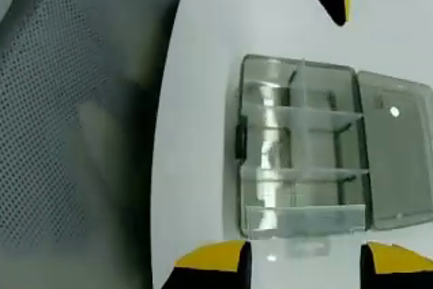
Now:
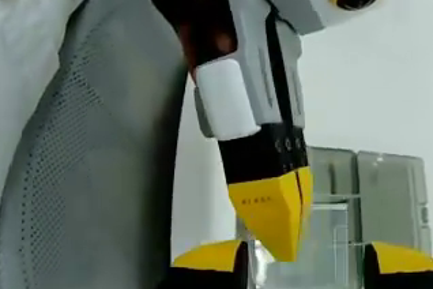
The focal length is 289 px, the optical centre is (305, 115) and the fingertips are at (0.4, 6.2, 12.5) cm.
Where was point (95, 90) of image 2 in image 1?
[79, 13]
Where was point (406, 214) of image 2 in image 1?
[418, 145]
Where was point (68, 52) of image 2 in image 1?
out of view
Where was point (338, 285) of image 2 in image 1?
[341, 224]
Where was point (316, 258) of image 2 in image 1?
[316, 187]
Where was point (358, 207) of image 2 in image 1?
[362, 129]
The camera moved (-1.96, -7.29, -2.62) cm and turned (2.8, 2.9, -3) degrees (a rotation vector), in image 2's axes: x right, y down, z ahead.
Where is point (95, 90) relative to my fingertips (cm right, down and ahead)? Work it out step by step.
Match in image 1: (79, 13)
Lens distortion: too large to triangulate
Depth ≈ 19.6 cm
Right of the camera ≈ -17.7 cm
Down from the camera ≈ -2.1 cm
Offset = (right, down, depth) − fingertips = (-17.7, -2.1, 19.6) − (0.4, 6.2, 12.5) = (-18.1, -8.3, 7.1) cm
Would the fingertips close on that exact spot? no
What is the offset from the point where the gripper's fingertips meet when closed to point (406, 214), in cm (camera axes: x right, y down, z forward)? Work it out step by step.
Match in image 1: (418, 145)
Lens distortion: too large to triangulate
Depth ≈ 34.3 cm
Right of the camera ≈ 13.0 cm
Down from the camera ≈ 12.8 cm
Offset = (right, down, depth) − fingertips = (13.0, 12.8, 34.3) − (0.4, 6.2, 12.5) = (12.6, 6.6, 21.8) cm
Would the fingertips close on that exact spot? no
